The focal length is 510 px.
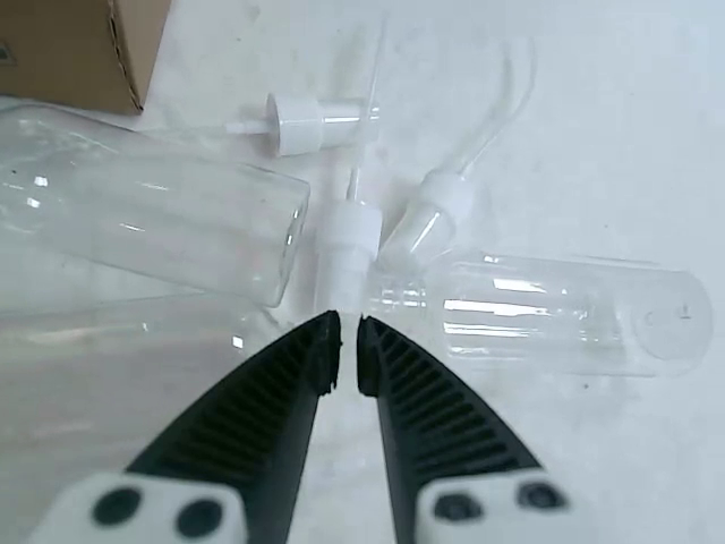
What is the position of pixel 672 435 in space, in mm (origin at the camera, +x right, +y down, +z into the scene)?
(121, 65, 206)

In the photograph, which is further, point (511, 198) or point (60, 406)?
point (511, 198)

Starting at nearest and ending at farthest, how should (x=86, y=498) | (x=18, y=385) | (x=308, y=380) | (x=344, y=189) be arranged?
(x=86, y=498), (x=308, y=380), (x=18, y=385), (x=344, y=189)

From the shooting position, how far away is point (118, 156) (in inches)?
7.55

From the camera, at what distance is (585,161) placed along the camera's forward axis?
10.06 inches

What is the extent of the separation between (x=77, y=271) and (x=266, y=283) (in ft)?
0.203

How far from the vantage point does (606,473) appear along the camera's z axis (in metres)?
0.192

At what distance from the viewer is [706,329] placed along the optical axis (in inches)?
9.15

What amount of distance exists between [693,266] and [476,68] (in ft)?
0.475

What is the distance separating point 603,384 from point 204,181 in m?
0.177

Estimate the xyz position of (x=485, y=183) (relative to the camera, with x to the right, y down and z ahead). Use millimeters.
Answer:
(52, -41, 233)

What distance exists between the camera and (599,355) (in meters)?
0.211

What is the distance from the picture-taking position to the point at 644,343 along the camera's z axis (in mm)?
219

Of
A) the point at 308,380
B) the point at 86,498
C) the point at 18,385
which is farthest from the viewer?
the point at 18,385

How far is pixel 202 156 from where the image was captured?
201 millimetres

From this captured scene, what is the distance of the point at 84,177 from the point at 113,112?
0.029 m

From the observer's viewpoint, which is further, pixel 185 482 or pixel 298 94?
pixel 298 94

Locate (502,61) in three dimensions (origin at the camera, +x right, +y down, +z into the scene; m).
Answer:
(0.070, -0.112, 0.272)

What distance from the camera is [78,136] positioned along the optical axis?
19.1 centimetres

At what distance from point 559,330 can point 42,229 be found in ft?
0.643

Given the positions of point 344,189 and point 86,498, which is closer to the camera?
point 86,498

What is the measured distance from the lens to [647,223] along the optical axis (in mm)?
249

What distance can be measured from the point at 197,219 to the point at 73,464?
0.089 metres
